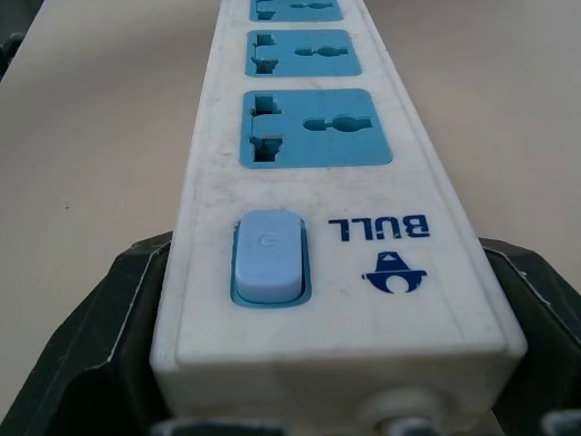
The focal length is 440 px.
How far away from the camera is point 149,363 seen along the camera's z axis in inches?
2.47

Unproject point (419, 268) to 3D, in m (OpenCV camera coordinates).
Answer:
(0.020, 0.008, 0.069)

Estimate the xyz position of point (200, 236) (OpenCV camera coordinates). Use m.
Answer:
(-0.015, 0.003, 0.074)

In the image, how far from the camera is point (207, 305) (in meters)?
0.065

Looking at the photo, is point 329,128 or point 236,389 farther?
point 329,128

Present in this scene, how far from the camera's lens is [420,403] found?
67mm

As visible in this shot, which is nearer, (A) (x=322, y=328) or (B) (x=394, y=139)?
(A) (x=322, y=328)

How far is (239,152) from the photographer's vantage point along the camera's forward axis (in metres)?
0.090

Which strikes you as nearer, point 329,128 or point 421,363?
point 421,363

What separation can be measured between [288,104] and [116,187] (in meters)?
0.074

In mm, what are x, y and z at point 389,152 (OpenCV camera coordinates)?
(20, -13, 90)

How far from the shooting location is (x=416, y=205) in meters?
0.078

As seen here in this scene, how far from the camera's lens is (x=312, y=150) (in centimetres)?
9.0

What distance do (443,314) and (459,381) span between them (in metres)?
0.011

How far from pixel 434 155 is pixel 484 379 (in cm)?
4.4

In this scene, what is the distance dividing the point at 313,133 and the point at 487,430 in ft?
0.210

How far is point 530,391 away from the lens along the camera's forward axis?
6.6 centimetres

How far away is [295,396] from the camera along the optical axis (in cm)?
6.5

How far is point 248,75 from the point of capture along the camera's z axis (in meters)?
0.114

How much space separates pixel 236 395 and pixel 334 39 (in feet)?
0.343
